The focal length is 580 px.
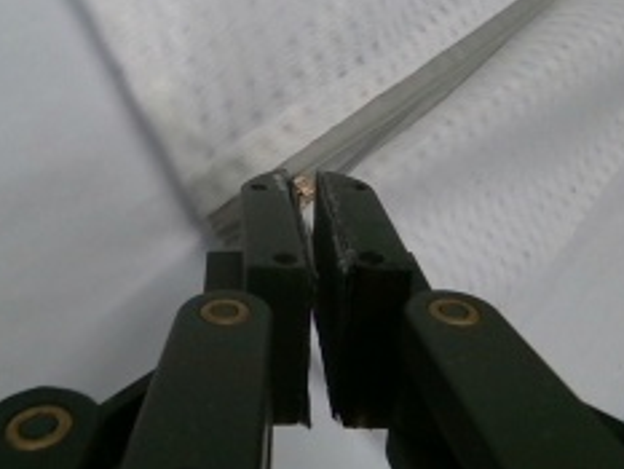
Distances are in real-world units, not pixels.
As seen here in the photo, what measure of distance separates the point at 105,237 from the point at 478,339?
79 millimetres

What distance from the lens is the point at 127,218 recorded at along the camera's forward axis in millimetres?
121

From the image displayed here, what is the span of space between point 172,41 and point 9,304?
6.9 centimetres

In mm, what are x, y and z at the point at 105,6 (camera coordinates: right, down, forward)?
(-45, -50, 122)

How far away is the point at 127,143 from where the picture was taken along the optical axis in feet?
0.40

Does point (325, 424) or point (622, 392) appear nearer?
point (325, 424)

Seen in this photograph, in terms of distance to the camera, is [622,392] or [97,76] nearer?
[97,76]

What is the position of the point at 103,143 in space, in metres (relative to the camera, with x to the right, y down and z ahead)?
(-0.044, -0.019, 0.119)

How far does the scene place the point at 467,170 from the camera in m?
0.18

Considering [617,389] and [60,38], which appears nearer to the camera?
[60,38]

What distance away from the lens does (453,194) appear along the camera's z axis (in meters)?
0.18

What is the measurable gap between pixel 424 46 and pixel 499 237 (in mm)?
63

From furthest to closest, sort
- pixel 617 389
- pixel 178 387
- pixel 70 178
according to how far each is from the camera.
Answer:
1. pixel 617 389
2. pixel 70 178
3. pixel 178 387

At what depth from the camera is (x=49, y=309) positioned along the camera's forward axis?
11.0 centimetres

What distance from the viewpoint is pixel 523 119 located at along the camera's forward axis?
0.19 metres

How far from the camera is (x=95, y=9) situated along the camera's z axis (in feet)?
0.40

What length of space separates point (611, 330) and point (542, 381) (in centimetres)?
18.2

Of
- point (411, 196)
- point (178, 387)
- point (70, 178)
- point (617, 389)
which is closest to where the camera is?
point (178, 387)

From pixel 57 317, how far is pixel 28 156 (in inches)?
1.28

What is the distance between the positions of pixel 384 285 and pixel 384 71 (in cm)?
10.6

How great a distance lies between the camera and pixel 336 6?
0.16 m

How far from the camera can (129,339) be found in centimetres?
11.9

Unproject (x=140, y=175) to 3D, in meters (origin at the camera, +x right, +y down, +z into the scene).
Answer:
(-0.038, -0.013, 0.123)
